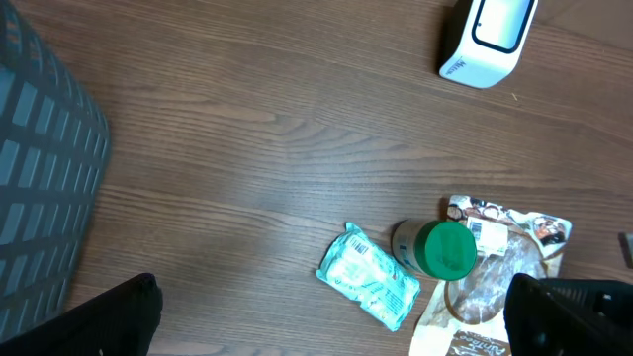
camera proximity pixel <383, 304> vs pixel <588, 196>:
Pixel <383, 304>
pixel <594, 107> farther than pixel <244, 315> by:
0.149 meters
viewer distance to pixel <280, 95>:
0.417 meters
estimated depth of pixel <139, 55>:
0.385 meters
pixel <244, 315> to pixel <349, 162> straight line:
0.230 meters
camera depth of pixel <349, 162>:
0.427 meters
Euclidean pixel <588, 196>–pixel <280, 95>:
0.508 meters
